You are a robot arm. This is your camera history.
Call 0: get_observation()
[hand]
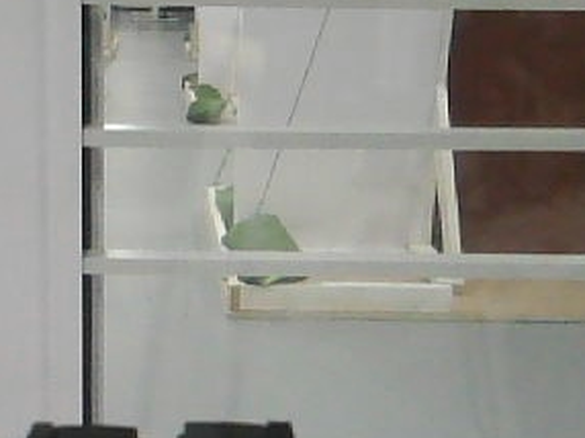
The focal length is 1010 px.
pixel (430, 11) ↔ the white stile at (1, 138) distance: 21.3 centimeters
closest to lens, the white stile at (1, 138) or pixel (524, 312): The white stile at (1, 138)
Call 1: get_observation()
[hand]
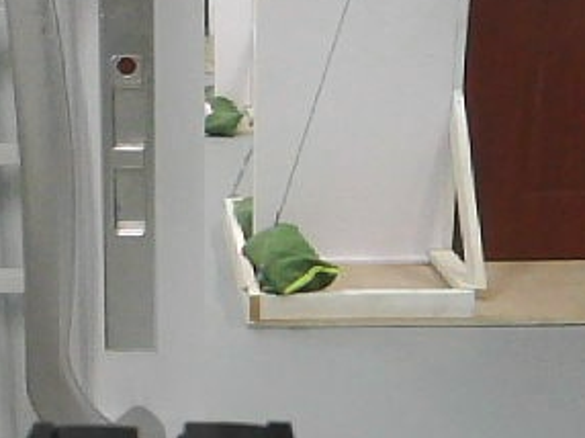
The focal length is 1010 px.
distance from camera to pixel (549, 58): 316.9 centimeters
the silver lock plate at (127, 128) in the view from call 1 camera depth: 47.9 centimeters
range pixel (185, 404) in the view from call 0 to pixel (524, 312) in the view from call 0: 18.4 centimeters
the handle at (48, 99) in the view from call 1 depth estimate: 45.4 centimeters
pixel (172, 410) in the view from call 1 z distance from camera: 51.3 centimeters
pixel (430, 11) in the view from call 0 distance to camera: 49.4 centimeters
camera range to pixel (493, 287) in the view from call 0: 53.8 centimeters
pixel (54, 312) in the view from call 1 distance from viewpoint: 45.3 centimeters
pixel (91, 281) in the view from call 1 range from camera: 48.8 centimeters
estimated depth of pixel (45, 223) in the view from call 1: 46.9 centimeters
